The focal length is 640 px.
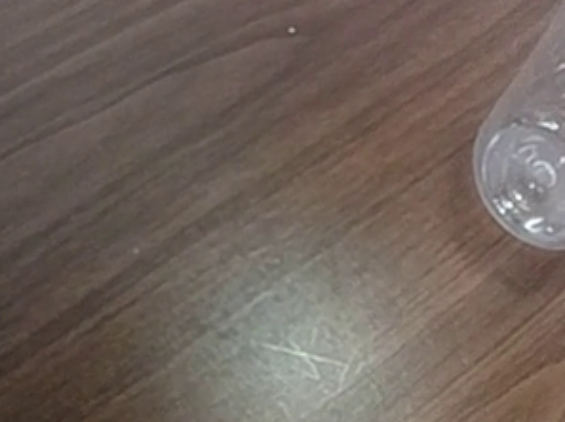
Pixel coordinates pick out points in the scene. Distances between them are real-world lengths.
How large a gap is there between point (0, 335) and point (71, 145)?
8.3 cm

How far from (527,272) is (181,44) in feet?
0.580

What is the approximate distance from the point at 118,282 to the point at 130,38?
4.40 inches

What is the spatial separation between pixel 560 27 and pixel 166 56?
0.165 m

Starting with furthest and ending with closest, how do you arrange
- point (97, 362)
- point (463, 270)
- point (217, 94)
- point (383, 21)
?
point (383, 21) → point (217, 94) → point (463, 270) → point (97, 362)

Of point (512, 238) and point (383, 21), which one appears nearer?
point (512, 238)

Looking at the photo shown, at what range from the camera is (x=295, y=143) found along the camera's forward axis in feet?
0.855

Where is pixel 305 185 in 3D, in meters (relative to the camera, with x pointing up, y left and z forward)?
(0.010, -0.009, 0.254)

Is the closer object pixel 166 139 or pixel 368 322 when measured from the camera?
pixel 368 322

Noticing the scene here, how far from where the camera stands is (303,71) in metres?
0.274

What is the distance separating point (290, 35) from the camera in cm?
28.1

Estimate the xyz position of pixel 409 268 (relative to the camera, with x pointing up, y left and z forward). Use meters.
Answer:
(-0.022, -0.049, 0.245)

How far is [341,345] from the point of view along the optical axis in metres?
0.232

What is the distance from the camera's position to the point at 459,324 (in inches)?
9.37

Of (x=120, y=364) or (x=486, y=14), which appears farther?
(x=486, y=14)

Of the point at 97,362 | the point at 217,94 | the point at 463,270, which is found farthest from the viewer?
the point at 217,94

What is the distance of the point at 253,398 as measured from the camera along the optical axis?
0.729ft

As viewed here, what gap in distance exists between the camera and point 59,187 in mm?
245

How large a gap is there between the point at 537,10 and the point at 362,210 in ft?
0.494

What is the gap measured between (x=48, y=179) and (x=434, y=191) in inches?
6.18

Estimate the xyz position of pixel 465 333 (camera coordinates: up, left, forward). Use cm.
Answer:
(-4.7, -7.0, 23.7)

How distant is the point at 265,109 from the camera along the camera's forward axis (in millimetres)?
265

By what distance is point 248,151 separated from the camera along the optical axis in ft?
0.845
